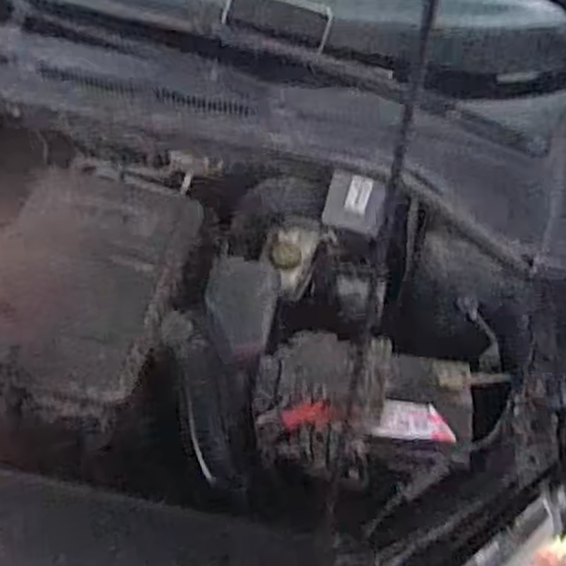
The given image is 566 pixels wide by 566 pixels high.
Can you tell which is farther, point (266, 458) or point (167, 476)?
point (167, 476)

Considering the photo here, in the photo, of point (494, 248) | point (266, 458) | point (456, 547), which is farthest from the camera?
point (494, 248)

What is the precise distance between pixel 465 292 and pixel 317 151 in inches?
12.30

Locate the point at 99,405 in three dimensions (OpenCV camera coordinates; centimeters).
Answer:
(-23.6, 16.0, 96.5)

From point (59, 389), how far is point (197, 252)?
0.29m

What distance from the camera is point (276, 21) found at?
3.885 feet

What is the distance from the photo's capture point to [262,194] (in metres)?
1.30

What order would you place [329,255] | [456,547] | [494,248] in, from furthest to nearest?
[329,255] → [494,248] → [456,547]

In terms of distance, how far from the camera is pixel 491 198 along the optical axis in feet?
3.59

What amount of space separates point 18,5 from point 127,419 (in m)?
0.66

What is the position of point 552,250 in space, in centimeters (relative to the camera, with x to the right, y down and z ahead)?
(39.1, -4.6, 105.7)

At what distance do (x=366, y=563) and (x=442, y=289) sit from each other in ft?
1.55

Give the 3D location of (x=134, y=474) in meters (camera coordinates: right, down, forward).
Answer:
(-0.225, 0.293, 1.131)

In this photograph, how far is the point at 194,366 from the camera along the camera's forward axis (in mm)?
1001

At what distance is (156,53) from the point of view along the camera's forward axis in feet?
3.85

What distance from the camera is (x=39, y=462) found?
1146 millimetres

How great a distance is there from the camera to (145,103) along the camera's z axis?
1188 mm

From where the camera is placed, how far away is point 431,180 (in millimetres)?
1096

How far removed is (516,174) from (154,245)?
546 millimetres

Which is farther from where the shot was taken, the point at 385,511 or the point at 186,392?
the point at 186,392

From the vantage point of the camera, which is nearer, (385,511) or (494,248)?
(385,511)

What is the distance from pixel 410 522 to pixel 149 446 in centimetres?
44.3

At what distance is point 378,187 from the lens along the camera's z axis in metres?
1.15
